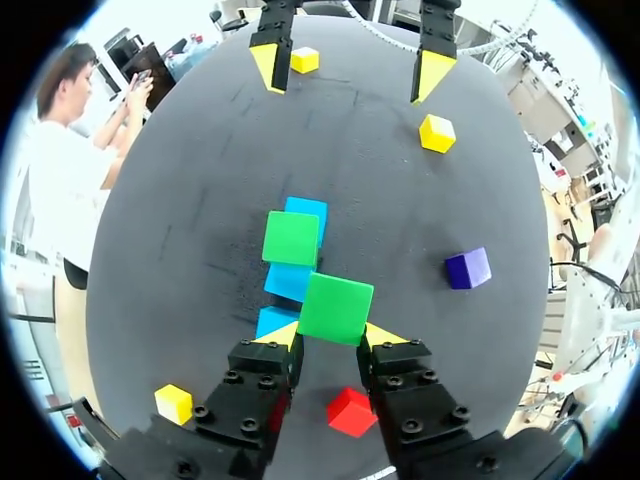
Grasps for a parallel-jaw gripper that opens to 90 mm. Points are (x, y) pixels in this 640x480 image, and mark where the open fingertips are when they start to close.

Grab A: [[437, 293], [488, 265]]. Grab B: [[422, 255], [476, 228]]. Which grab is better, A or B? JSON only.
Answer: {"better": "A", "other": "slips"}

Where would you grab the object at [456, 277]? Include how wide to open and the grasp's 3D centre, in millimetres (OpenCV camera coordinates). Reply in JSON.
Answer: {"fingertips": [[435, 245], [484, 288]], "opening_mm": 75, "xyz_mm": [126, 23, 171]}

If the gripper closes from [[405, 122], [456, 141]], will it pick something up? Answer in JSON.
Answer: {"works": true}

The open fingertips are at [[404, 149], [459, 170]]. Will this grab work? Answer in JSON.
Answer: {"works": false, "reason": "misses"}

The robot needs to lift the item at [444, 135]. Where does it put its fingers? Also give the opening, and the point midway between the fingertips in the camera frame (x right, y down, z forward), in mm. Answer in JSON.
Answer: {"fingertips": [[423, 115], [439, 164]], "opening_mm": 76, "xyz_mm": [117, -123, 200]}

